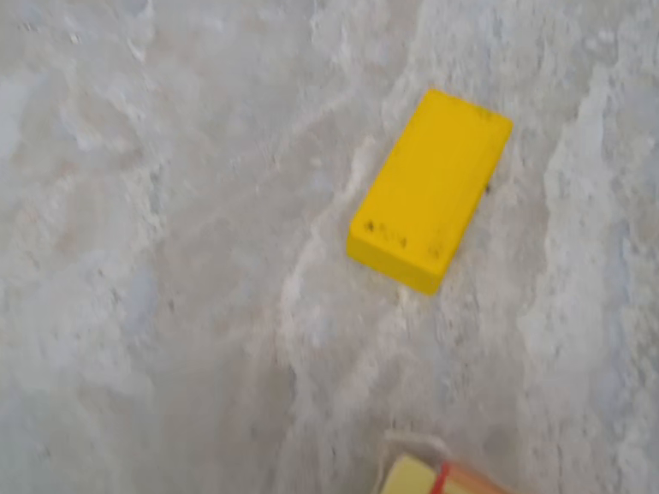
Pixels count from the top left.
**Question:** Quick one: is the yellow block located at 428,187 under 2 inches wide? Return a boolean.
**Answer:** true

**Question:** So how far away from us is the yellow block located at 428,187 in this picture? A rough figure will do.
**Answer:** ~7 inches

